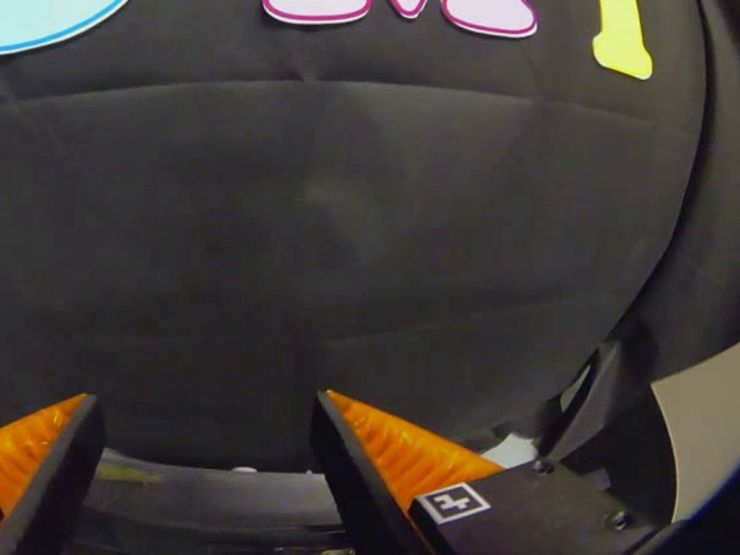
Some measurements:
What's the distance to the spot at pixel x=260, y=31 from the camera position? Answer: 35.9 centimetres
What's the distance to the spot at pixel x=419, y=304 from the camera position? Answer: 64.2 centimetres
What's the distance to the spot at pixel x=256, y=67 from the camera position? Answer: 38.0 centimetres
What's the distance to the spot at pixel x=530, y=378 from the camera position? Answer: 90.6 centimetres
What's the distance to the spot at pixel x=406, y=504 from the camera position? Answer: 9.3 centimetres
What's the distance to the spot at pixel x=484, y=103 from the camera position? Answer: 49.4 centimetres
